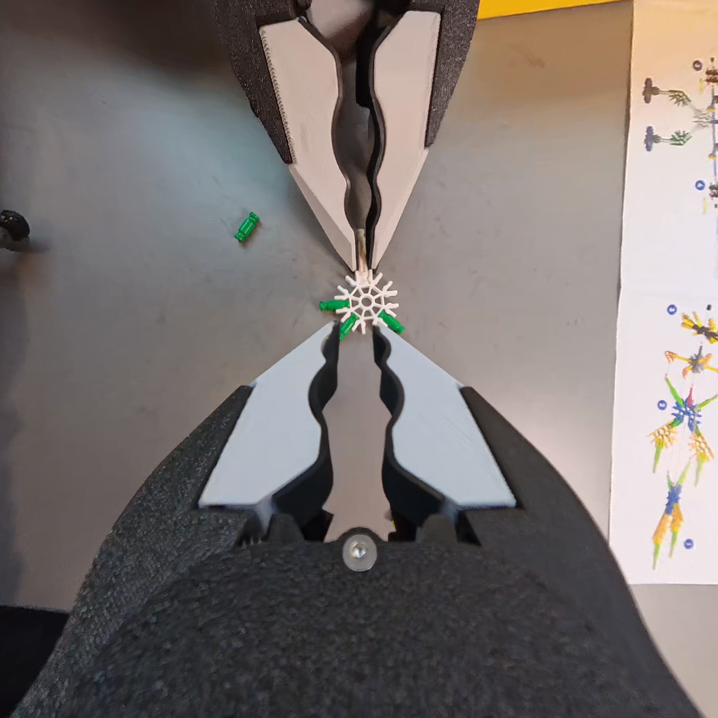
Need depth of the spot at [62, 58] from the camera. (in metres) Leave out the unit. 0.173
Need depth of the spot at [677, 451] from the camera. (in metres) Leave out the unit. 0.194
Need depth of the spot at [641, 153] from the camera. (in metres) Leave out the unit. 0.194
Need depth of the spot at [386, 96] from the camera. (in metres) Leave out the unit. 0.120
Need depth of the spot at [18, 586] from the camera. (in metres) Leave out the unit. 0.169
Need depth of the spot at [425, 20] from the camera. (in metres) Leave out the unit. 0.107
